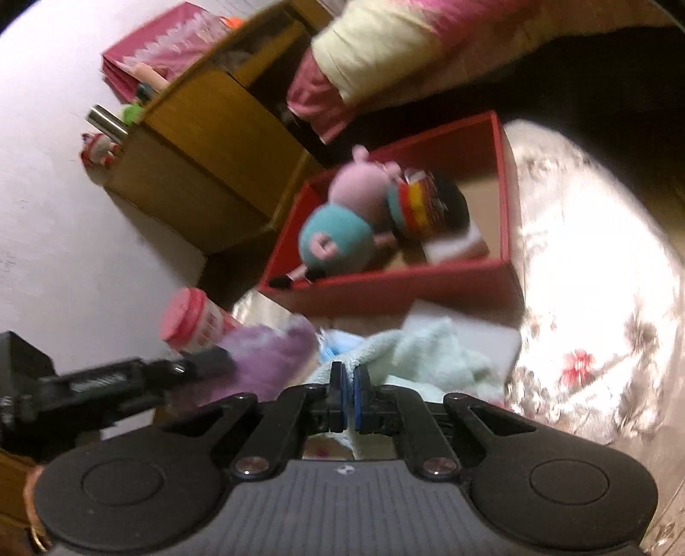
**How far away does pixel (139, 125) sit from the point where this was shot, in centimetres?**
The camera is 58.5 centimetres from pixel (139, 125).

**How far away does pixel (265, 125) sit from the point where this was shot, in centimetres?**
The camera is 89.1 centimetres from pixel (265, 125).

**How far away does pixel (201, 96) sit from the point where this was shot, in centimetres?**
The camera is 70.8 centimetres from pixel (201, 96).

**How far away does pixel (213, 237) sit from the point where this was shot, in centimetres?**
The camera is 106.3 centimetres from pixel (213, 237).

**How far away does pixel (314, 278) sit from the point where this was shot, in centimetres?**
The camera is 31.7 centimetres from pixel (314, 278).

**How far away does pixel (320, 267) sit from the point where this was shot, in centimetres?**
The camera is 31.1 centimetres from pixel (320, 267).

